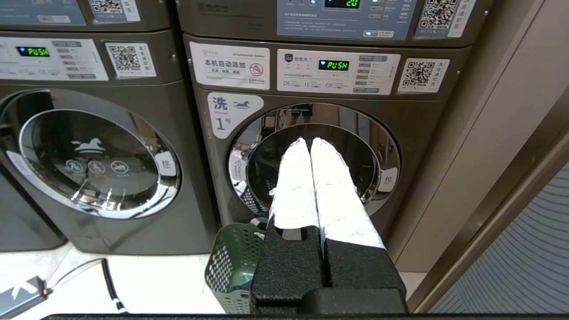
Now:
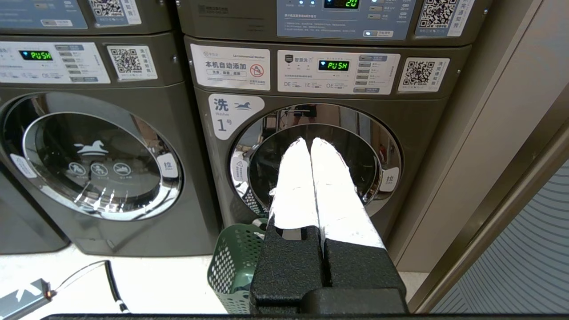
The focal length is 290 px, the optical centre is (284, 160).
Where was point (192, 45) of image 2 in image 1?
[191, 43]
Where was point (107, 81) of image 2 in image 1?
[105, 78]
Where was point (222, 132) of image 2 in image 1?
[221, 130]
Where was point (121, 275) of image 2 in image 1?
[118, 273]
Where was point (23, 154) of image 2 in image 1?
[20, 150]
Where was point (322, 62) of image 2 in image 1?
[322, 62]
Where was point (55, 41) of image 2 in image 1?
[52, 37]
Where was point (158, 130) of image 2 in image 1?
[156, 128]
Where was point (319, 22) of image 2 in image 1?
[319, 21]
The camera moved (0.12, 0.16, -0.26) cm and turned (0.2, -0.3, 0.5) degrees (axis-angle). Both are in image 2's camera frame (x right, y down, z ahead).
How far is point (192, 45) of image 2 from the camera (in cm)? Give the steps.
Match in image 1: (191, 43)
Lens distortion: small
With the camera's turn undone = (191, 43) rotated by (-0.2, 0.3, -0.5) degrees = (192, 45)
Shift in x = 192 - 192 = 0 px, too small to triangulate
Depth by eye ≈ 66.7 cm
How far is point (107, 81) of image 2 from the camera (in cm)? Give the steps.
Match in image 1: (105, 78)
Lens distortion: small
With the camera's turn undone = (105, 78) rotated by (-0.2, 0.3, -0.5) degrees = (107, 81)
Shift in x = 107 - 107 = 0 px, too small to triangulate
Depth by eye ≈ 73.2 cm
